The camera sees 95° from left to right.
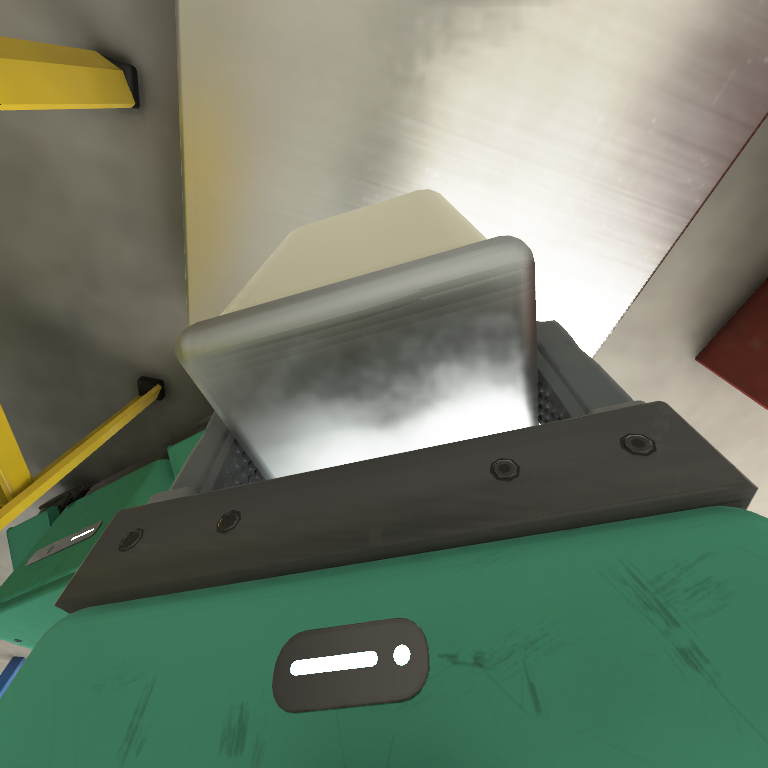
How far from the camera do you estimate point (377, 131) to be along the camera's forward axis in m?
0.28

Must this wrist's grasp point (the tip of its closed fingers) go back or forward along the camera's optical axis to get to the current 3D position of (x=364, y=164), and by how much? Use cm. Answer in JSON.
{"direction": "forward", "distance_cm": 14.0}

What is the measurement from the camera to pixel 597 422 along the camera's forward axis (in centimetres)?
6.1

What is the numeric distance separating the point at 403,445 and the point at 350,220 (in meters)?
0.10

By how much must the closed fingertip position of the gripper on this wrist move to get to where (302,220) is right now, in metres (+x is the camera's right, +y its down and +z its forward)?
(-0.073, -0.130, 0.164)

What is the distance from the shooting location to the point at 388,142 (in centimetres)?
28.4

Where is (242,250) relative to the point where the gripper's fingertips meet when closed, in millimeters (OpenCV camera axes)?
(-132, -108, 177)

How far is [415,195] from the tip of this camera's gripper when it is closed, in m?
0.07

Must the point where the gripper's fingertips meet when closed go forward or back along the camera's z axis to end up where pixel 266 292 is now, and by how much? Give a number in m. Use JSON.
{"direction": "back", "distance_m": 0.051}

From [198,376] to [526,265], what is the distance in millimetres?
84

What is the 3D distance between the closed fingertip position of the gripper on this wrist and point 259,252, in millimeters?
238

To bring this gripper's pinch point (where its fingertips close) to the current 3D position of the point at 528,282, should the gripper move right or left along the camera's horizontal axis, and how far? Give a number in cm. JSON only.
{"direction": "right", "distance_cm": 3.3}

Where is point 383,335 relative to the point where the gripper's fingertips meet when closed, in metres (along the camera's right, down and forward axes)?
(0.000, 0.005, -0.067)

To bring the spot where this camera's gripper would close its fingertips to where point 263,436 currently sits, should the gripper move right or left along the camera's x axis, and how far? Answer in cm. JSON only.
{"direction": "left", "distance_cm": 3.5}

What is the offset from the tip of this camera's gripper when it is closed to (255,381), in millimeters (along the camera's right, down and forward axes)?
(-33, 16, -60)

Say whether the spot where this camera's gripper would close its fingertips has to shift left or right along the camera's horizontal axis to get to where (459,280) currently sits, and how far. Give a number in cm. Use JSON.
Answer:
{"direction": "right", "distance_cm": 1.7}

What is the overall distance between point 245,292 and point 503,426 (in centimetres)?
8.7

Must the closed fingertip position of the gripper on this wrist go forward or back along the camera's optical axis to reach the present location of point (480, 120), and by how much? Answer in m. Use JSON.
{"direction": "forward", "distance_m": 0.125}

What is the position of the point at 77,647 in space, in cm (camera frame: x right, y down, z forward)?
(-4.6, 3.9, 5.2)

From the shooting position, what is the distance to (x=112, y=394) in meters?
0.52
